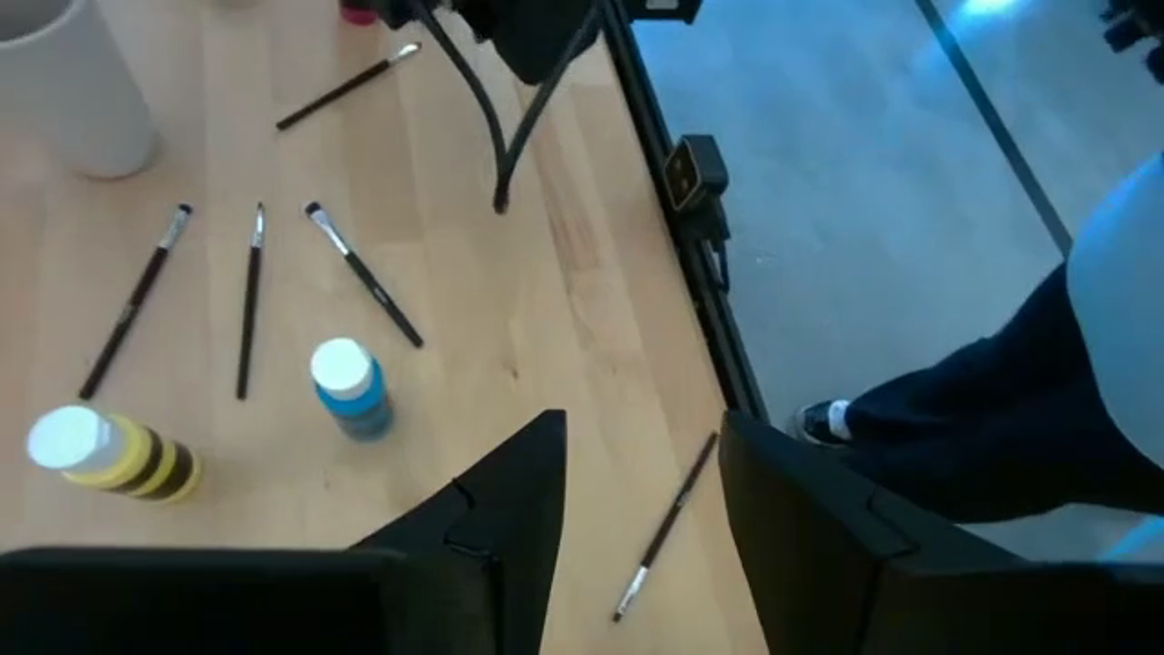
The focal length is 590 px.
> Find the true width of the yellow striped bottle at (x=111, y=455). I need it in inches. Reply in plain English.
1.4 in, roughly.
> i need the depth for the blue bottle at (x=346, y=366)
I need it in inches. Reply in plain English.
I'd say 11.1 in.
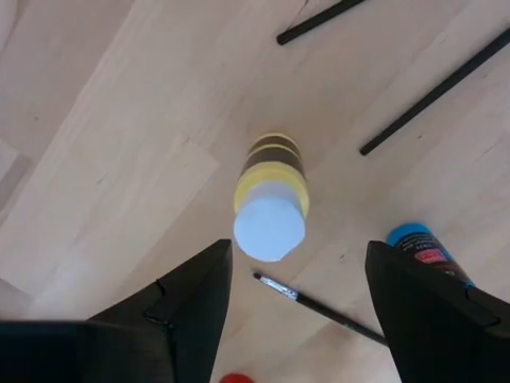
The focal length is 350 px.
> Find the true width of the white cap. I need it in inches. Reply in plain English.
1.0 in, roughly.
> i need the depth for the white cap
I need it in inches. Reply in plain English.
I'd say 5.0 in.
